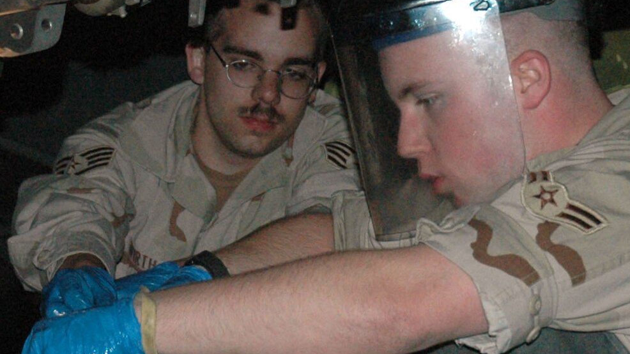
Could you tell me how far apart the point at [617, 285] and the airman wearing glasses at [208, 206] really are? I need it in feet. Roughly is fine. Around 4ft.
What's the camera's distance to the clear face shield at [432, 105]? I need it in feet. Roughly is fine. Around 8ft.
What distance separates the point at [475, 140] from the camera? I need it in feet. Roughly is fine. Around 8ft.
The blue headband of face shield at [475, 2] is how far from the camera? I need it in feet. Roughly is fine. Around 8ft.
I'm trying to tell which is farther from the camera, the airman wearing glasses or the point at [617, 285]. The airman wearing glasses.
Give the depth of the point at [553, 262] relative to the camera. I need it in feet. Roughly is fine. Around 7ft.
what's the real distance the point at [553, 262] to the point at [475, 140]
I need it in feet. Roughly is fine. Around 1ft.
